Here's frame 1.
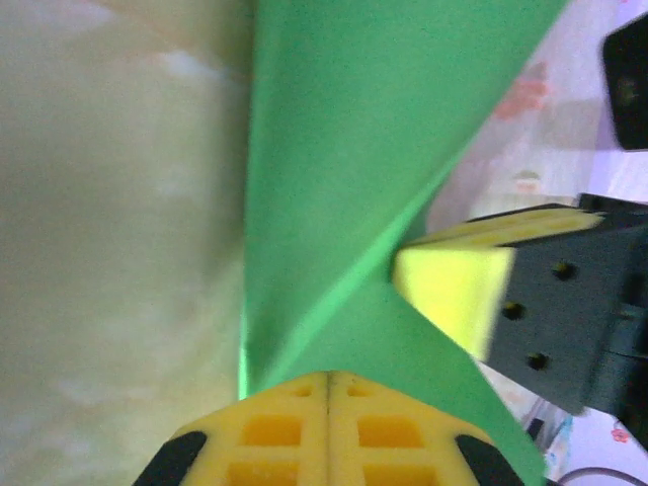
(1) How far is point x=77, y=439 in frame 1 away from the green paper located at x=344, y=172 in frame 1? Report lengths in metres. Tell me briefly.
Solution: Somewhere around 0.081 m.
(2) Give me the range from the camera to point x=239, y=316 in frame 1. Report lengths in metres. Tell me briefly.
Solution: 0.092 m from the camera.
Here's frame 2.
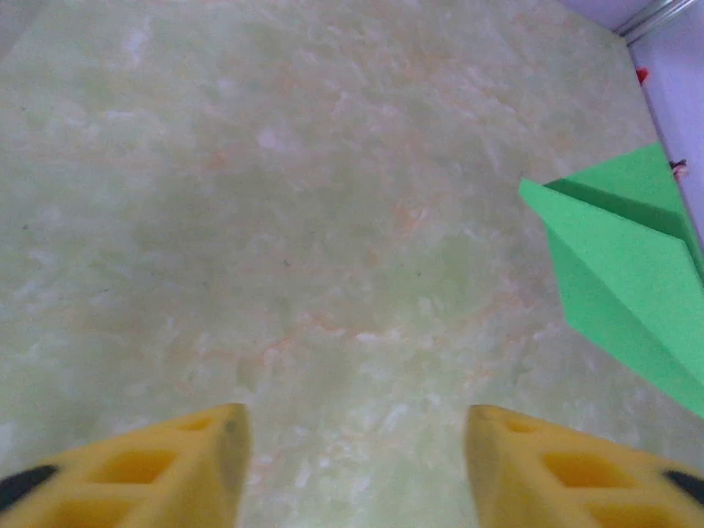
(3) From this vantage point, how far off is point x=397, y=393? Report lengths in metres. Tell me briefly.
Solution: About 0.291 m.
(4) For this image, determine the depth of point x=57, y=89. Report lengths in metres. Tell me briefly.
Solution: Maybe 0.238 m.
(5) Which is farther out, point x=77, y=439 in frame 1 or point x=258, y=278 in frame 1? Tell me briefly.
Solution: That would be point x=258, y=278 in frame 1.
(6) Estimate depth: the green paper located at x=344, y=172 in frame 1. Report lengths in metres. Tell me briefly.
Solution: Roughly 0.106 m.
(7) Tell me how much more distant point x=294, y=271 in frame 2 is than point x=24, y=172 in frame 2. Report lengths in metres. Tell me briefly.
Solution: Around 0.061 m deeper.
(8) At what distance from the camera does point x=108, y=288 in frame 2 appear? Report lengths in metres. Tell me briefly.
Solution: About 0.222 m.
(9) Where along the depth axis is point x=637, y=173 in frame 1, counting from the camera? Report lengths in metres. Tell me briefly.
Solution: Its depth is about 0.525 m.
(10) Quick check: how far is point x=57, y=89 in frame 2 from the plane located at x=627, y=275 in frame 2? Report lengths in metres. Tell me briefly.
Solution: Close to 0.351 m.
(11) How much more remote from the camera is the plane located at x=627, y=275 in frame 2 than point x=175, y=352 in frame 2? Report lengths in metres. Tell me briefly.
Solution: It's 0.035 m deeper.
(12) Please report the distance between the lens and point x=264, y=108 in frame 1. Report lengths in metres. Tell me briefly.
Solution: Depth: 0.086 m.
